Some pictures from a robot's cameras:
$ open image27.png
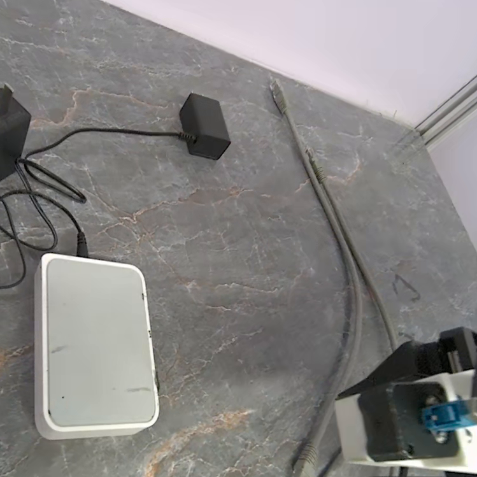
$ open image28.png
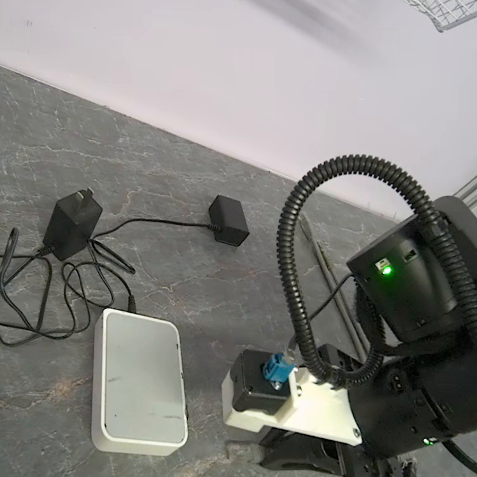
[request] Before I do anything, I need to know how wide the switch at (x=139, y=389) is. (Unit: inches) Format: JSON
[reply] {"estimate_in": 2.9}
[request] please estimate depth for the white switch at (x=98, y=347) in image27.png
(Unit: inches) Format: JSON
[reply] {"estimate_in": 10.3}
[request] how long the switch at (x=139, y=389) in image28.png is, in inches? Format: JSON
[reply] {"estimate_in": 4.2}
